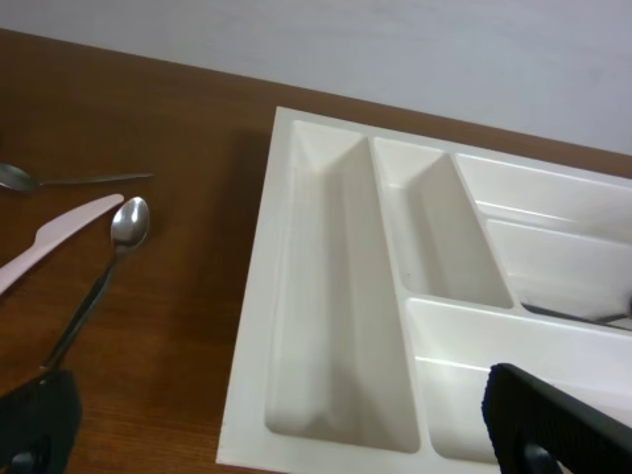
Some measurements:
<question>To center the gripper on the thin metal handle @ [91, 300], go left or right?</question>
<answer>left</answer>
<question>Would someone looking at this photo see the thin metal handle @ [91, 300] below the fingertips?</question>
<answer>no</answer>
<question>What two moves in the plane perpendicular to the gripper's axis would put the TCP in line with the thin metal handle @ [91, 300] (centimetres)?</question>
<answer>left by 12.3, then down by 8.3</answer>
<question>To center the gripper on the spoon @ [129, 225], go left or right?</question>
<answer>left</answer>
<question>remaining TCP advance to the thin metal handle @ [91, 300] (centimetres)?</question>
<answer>15.5</answer>
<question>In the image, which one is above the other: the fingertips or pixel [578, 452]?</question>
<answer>the fingertips</answer>
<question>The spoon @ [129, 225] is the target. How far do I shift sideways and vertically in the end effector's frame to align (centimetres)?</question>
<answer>left by 11.1, then down by 5.5</answer>
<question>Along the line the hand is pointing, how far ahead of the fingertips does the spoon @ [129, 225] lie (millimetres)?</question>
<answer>209</answer>
